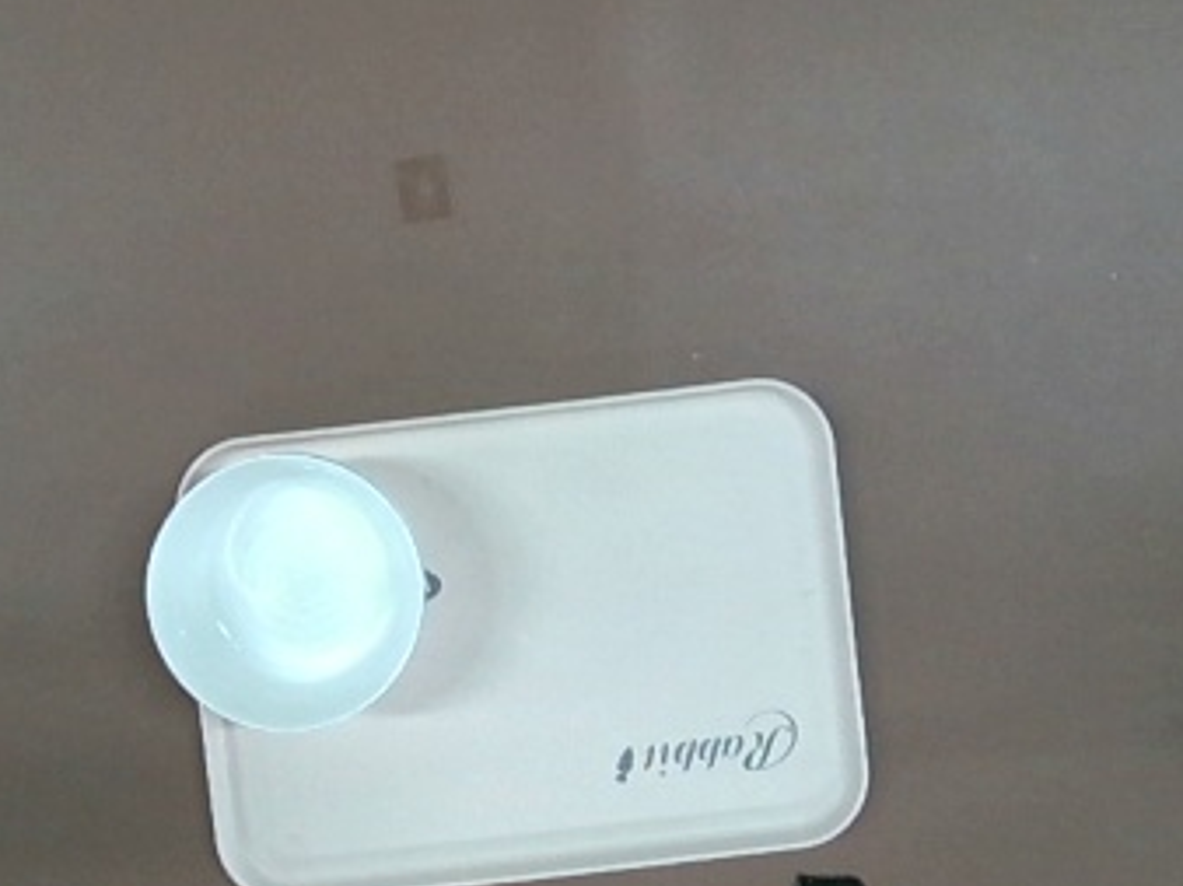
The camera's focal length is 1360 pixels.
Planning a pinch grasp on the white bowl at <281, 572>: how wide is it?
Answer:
About 11.9cm
